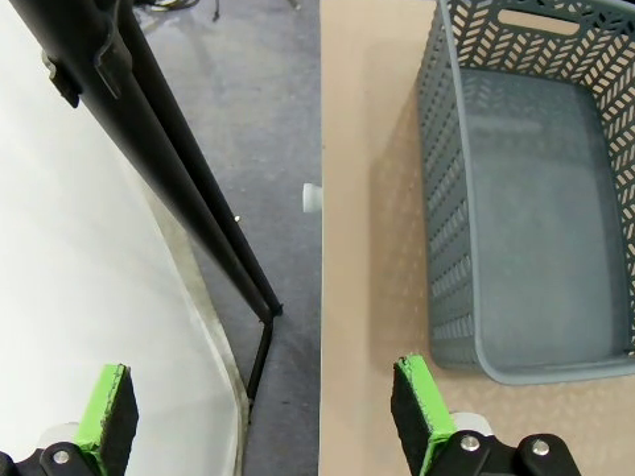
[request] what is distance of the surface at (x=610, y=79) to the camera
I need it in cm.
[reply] It's 40.8 cm away.
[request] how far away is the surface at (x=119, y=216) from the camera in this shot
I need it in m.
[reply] Looks like 0.943 m.
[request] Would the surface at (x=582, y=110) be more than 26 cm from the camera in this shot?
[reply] yes
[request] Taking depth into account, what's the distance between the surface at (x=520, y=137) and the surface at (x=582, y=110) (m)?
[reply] Just about 0.094 m.
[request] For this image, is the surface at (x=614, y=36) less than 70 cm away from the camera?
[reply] yes
